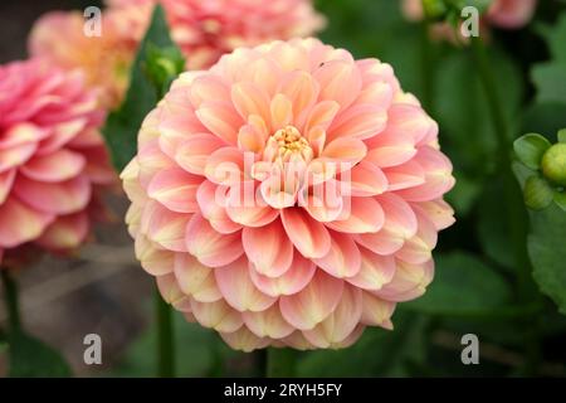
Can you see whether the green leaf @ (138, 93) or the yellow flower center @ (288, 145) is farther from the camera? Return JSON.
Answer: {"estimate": "green leaf"}
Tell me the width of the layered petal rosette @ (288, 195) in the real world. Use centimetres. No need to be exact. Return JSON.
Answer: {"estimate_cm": 10}
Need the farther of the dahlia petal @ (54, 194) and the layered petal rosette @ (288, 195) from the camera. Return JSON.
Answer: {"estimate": "dahlia petal"}
